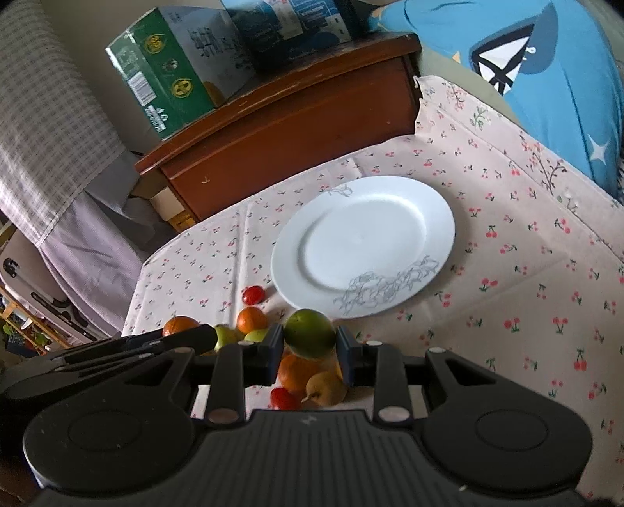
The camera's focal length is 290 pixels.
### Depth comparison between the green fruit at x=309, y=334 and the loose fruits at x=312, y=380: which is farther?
The loose fruits.

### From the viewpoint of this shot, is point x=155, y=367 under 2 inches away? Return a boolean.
False

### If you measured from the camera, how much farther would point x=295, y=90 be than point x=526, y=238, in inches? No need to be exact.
Approximately 5 inches.

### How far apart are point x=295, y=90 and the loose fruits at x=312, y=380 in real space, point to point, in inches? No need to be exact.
Approximately 14 inches.

